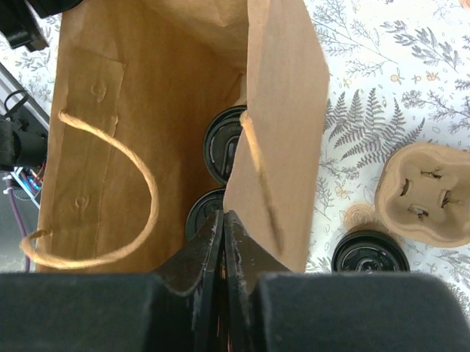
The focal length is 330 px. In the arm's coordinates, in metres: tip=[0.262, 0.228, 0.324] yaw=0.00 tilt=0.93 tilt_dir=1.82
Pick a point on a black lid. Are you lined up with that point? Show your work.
Black lid: pixel (367, 253)
Going straight down, the gripper lands at: (299, 190)
Gap right in the picture ≈ 0.084 m
Gap up in the picture ≈ -0.075 m
Picture right, in the arm's axes = (cos(yaw), sin(yaw)) = (cos(0.00), sin(0.00)) = (1.000, 0.000)
Picture up, in the arm's axes = (-sin(yaw), cos(yaw)) = (0.000, 1.000)
Move = gap right × picture right + gap up × picture up = 0.084 × (1.000, 0.000) + (-0.075) × (0.000, 1.000) = (0.084, -0.075) m
Goal = tip + move = (0.262, 0.228) + (0.084, -0.075) = (0.346, 0.153) m
Length of the move = √(0.084² + (-0.075)²) = 0.113 m
Lined up (within 0.02 m)? 0.113 ≥ 0.02, so no
